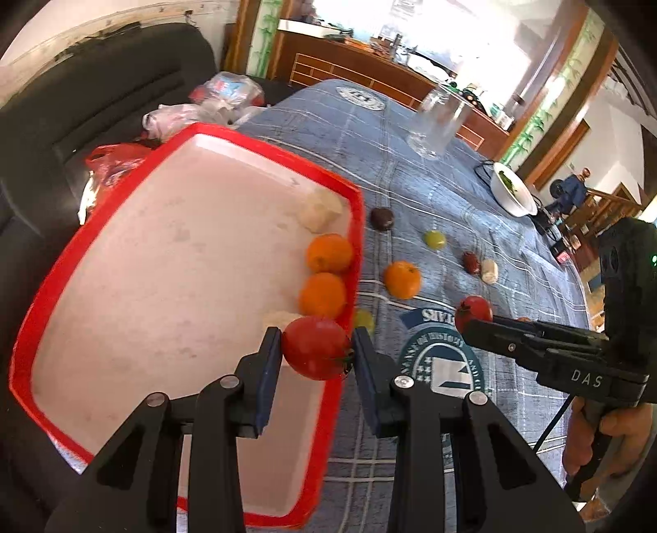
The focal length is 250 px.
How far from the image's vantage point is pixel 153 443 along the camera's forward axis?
0.05 metres

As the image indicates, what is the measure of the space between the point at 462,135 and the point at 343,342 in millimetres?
1258

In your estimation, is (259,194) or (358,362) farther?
(259,194)

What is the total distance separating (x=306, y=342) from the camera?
10.4 cm

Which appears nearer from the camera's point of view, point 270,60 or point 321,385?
point 321,385

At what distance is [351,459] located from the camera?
5.48 inches

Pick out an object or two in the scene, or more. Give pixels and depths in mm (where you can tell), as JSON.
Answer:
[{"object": "red tomato", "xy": [315, 354], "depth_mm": 102}, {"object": "red tray", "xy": [62, 263]}]

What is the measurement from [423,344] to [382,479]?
0.13 meters

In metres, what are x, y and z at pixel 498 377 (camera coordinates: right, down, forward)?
(0.206, 0.123, 0.213)

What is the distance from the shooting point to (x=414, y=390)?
72mm

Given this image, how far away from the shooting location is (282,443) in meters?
0.13

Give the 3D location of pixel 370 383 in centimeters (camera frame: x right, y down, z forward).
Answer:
(1.9, 3.9, 8.0)

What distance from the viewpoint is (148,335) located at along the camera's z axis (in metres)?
0.14

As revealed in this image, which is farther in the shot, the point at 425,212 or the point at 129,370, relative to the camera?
the point at 425,212

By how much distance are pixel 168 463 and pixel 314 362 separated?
0.233ft

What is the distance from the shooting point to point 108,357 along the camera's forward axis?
0.376ft

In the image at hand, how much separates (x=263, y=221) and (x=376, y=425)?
7.50 inches

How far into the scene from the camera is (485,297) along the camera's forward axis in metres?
0.27
